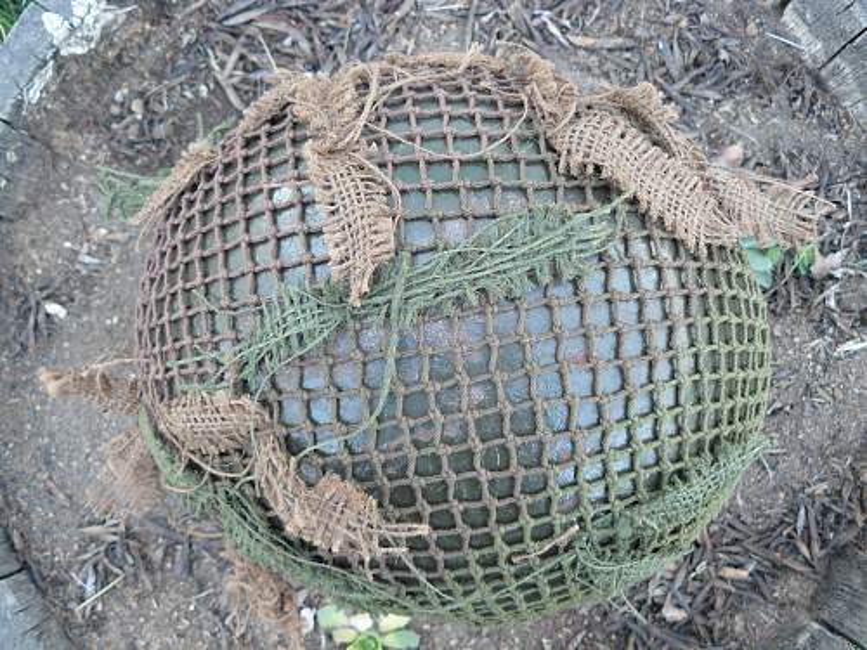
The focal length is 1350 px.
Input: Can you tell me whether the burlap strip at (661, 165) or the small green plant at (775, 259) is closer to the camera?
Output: The burlap strip is nearer the lens.
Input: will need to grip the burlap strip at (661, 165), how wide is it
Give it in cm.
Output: Around 4.3 centimetres, I'd say.
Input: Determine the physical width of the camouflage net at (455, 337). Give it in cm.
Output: 26.6 centimetres, roughly.
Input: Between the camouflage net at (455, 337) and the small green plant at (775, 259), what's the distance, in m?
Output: Roughly 0.362 metres in a straight line.
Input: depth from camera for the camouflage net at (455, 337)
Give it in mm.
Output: Approximately 547 millimetres.
